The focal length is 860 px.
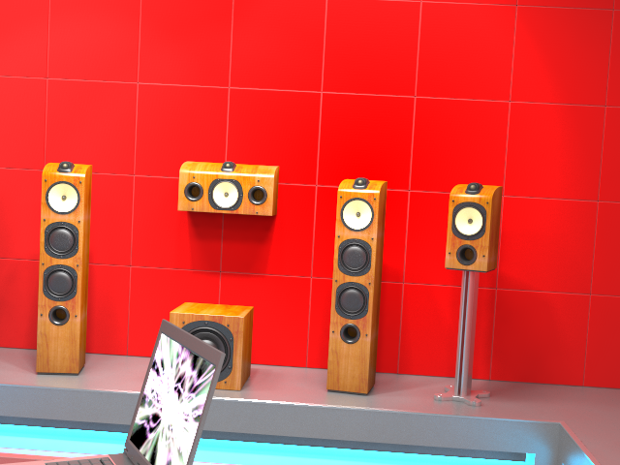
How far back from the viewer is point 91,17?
15.3ft

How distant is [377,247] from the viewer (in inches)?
163

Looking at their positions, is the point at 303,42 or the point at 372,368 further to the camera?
the point at 303,42

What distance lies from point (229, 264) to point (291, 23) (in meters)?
1.34

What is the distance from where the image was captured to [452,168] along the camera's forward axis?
4592 mm

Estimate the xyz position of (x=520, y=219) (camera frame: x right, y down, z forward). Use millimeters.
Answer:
(1126, -70, 4582)

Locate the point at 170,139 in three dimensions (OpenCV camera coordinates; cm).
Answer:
(-75, -51, 468)

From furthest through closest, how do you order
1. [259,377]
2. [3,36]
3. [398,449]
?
1. [3,36]
2. [259,377]
3. [398,449]

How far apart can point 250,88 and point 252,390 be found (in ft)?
5.32

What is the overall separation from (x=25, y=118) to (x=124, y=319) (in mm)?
1223

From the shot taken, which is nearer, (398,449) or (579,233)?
(398,449)

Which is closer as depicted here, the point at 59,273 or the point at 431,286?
the point at 59,273

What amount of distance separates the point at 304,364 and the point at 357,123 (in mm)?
1342

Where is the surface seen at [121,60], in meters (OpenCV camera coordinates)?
(-1.02, -0.93, 4.68)

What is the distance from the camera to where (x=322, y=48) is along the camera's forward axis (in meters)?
4.60

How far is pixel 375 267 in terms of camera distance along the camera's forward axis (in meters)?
4.11

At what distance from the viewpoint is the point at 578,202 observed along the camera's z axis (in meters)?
4.56

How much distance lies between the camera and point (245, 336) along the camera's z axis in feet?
13.7

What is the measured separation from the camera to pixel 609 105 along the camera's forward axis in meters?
4.52

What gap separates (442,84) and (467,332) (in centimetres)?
135

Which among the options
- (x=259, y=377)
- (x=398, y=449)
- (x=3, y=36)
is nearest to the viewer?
(x=398, y=449)

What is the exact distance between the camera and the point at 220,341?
4.10 meters

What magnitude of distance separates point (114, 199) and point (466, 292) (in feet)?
6.47
